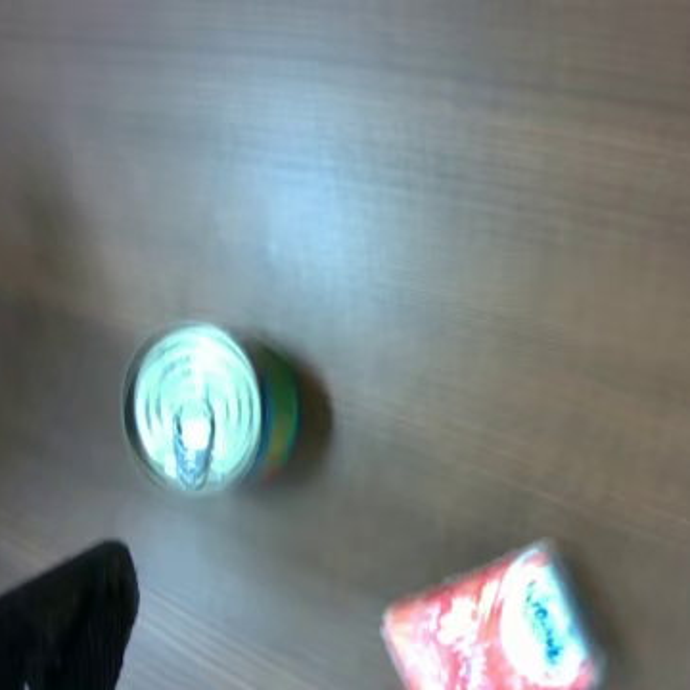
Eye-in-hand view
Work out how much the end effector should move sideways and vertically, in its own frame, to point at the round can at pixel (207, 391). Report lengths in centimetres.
10.1 to the left; 6.2 down
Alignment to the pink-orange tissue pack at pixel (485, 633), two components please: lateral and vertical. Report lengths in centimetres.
1.9 to the right; 12.4 down
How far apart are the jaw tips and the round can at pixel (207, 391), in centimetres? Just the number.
20.6
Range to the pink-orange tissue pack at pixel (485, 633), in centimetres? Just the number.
23.2
